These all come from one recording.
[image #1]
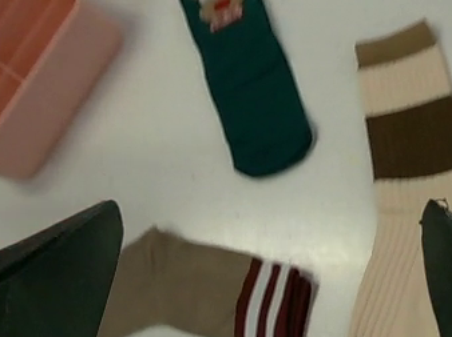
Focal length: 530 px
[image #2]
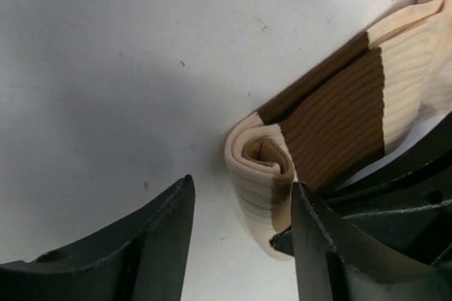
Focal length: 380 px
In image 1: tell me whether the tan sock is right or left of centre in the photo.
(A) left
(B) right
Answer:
(B) right
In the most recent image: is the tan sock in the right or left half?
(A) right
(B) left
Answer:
(A) right
